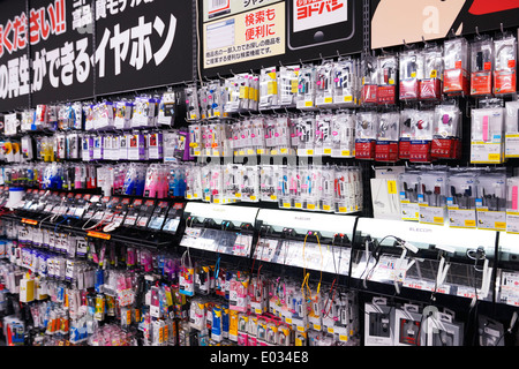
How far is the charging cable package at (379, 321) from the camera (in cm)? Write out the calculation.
Endpoints: (379, 297), (379, 345)
True size ≈ 29.3 cm
Apparent size = 345 − 297 = 48 px
Focal length ≈ 370 px
Distance from the camera = focal length × true size ÷ apparent size = 370 × 29.3 ÷ 48 = 225.9 cm
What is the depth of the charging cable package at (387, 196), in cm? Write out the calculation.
Endpoints: (389, 165), (385, 219)
True size ≈ 32.7 cm
Apparent size = √((389 − 385)² + (219 − 165)²) = 54 px
Distance from the camera = focal length × true size ÷ apparent size = 370 × 32.7 ÷ 54 = 224.1 cm
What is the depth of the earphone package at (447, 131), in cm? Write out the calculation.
Endpoints: (446, 103), (445, 159)
True size ≈ 29.0 cm
Apparent size = √((446 − 445)² + (159 − 103)²) = 56 px
Distance from the camera = focal length × true size ÷ apparent size = 370 × 29.0 ÷ 56 = 191.6 cm
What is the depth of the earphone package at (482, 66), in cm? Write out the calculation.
Endpoints: (482, 36), (480, 96)
True size ≈ 29.9 cm
Apparent size = √((482 − 480)² + (96 − 36)²) = 60 px
Distance from the camera = focal length × true size ÷ apparent size = 370 × 29.9 ÷ 60 = 184.4 cm
